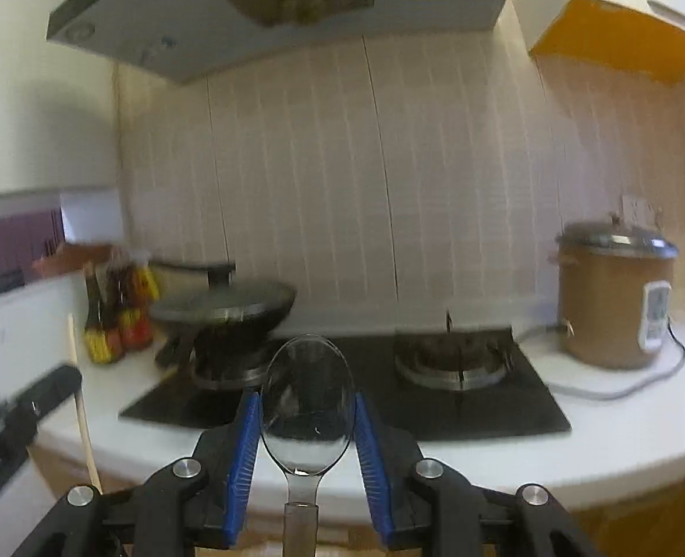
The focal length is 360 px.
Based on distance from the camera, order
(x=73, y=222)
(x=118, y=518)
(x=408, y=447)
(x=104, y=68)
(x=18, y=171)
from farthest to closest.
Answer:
(x=73, y=222)
(x=104, y=68)
(x=18, y=171)
(x=408, y=447)
(x=118, y=518)

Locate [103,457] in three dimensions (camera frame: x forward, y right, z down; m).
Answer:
(0.425, -0.377, 0.278)

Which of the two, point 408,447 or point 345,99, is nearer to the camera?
point 408,447

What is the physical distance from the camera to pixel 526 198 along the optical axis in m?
0.805

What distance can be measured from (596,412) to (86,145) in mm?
1346

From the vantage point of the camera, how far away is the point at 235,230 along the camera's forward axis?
95.1 cm

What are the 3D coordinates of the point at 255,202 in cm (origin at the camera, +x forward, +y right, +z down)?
(92.7, -22.8, -20.7)

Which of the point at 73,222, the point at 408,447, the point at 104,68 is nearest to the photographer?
the point at 408,447

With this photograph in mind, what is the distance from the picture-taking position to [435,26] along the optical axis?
2.417 feet

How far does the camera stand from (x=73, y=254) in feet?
2.748

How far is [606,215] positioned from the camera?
765 mm

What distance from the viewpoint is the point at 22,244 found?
1112 millimetres

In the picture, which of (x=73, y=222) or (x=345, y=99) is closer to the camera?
(x=345, y=99)

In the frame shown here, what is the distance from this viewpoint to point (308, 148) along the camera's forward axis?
877 millimetres

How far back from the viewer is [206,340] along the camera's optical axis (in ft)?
1.918

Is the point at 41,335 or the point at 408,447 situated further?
the point at 41,335

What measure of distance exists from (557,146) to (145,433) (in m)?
1.094

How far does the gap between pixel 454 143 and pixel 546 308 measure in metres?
0.474

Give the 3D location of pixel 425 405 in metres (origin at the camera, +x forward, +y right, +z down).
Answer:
(0.500, 0.126, 0.186)

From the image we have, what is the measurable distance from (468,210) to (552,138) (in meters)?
0.316

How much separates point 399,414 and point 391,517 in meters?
0.449

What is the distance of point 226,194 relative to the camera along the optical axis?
3.073 feet

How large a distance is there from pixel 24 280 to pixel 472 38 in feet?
4.674
